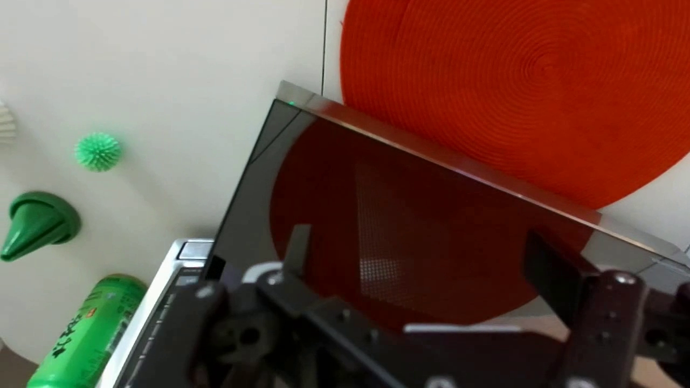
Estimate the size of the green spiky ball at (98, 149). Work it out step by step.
True size ≈ 3.9 cm
Endpoints: (87, 168), (109, 134)
Apparent size = √((109 - 87)² + (168 - 134)²) = 40 px
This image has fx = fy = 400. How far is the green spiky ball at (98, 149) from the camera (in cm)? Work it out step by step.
Depth = focal length × true size / apparent size = 400 × 3.9 / 40 = 39.0 cm
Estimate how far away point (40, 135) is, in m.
0.398
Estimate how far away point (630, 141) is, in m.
0.391
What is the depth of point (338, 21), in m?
0.336
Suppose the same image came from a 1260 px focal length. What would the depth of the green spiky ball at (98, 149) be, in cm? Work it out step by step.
Depth = focal length × true size / apparent size = 1260 × 3.9 / 40 = 122.8 cm
